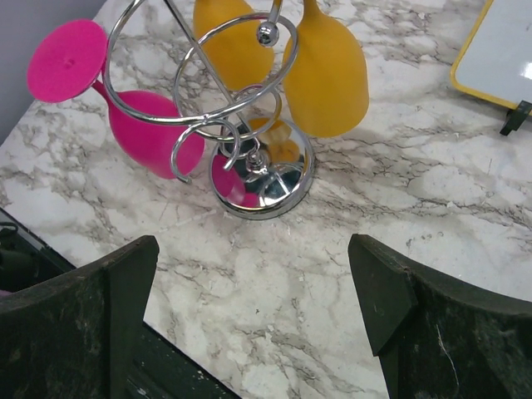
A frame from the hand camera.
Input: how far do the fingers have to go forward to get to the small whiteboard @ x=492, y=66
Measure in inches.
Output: 10.4 inches
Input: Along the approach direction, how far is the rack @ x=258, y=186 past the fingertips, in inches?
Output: 8.0 inches
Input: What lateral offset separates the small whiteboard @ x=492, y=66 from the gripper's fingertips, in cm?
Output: Right by 26.5 centimeters
